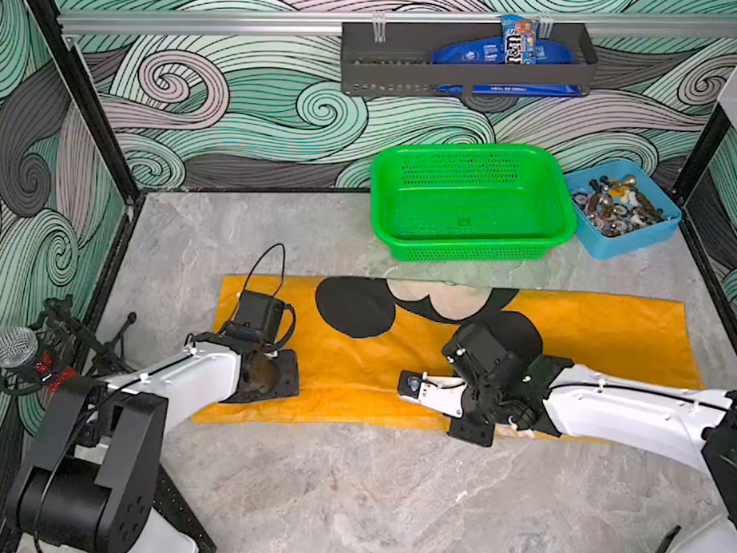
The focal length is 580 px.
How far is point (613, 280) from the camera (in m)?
1.095
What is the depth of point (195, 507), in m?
0.830
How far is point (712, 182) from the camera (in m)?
1.169
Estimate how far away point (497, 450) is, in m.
0.882
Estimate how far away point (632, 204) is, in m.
1.207
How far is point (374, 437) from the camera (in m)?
0.897
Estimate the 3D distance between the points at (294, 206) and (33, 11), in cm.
55.7
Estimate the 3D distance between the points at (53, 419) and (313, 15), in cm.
73.7
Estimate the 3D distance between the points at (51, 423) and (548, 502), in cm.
66.8
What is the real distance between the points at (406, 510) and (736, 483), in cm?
49.0
